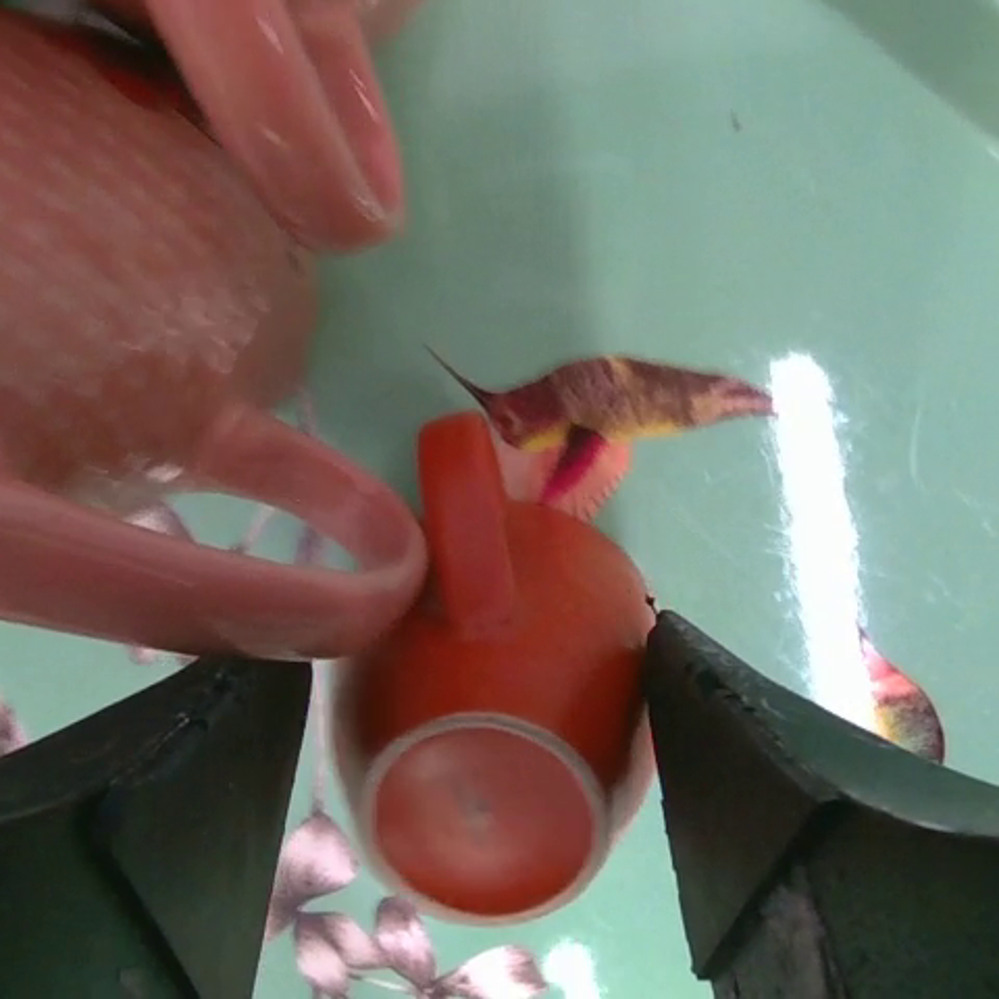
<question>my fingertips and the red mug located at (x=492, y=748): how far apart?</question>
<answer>1.3in.</answer>
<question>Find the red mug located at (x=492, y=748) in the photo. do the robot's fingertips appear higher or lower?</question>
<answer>Higher.</answer>
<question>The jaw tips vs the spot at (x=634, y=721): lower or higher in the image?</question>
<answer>Higher.</answer>
